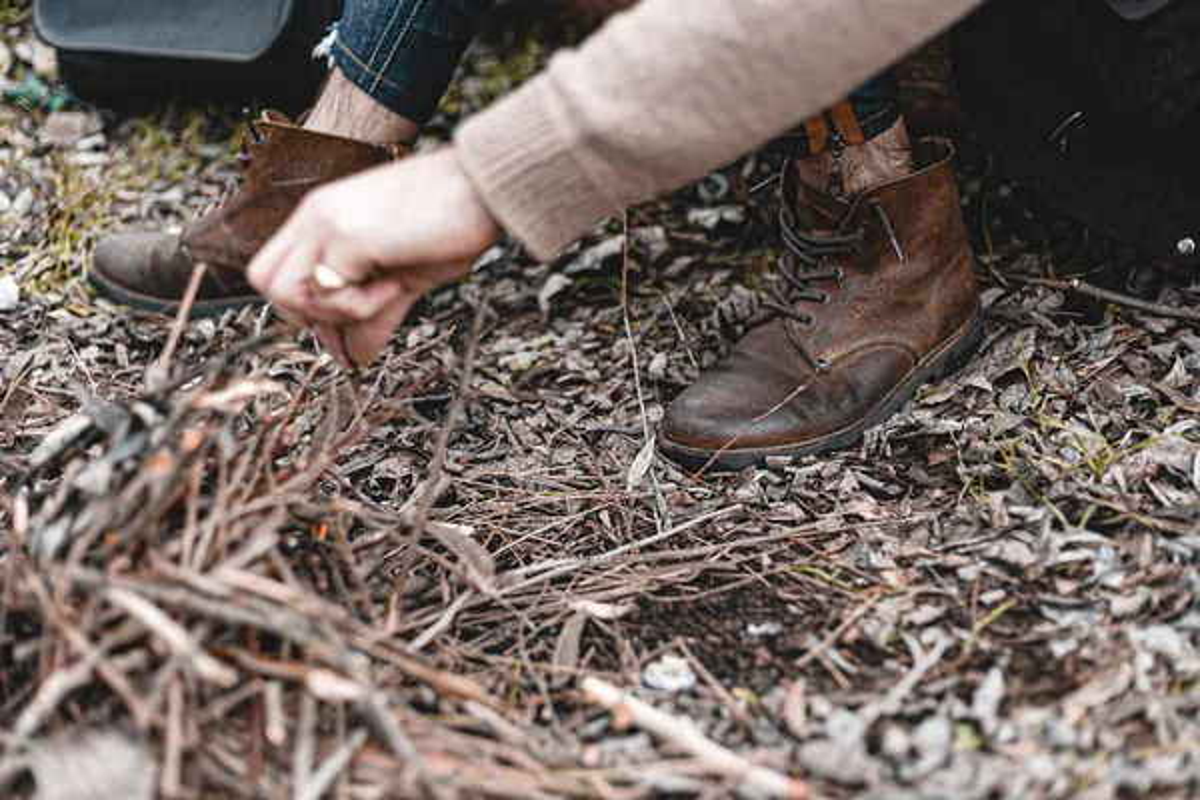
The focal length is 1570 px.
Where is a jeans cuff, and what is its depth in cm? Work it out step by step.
Pixel: (383, 87)
Edges: (333, 53), (429, 117)
Apparent size = sqrt((429 - 333)**2 + (117 - 53)**2) = 115 px
Actual size ~ 9.0 cm
Depth = focal length * actual size / apparent size = 1570 * 9.0 / 115 = 122.9 cm
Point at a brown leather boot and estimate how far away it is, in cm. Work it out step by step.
Pixel: (839, 325)
Edges: (699, 469), (955, 185)
Apparent size = sqrt((955 - 699)**2 + (469 - 185)**2) = 382 px
Actual size ~ 28.1 cm
Depth = focal length * actual size / apparent size = 1570 * 28.1 / 382 = 115.5 cm
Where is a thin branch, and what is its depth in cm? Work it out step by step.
Pixel: (439, 465)
Edges: (387, 629), (487, 301)
Apparent size = sqrt((487 - 387)**2 + (629 - 301)**2) = 343 px
Actual size ~ 20.0 cm
Depth = focal length * actual size / apparent size = 1570 * 20.0 / 343 = 91.5 cm
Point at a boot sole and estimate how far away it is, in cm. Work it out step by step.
Pixel: (851, 431)
Edges: (691, 471), (983, 339)
Apparent size = sqrt((983 - 691)**2 + (471 - 339)**2) = 320 px
Actual size ~ 23.9 cm
Depth = focal length * actual size / apparent size = 1570 * 23.9 / 320 = 117.3 cm
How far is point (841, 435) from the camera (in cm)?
114.8
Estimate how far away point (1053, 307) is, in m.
1.214
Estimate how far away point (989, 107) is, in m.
1.153
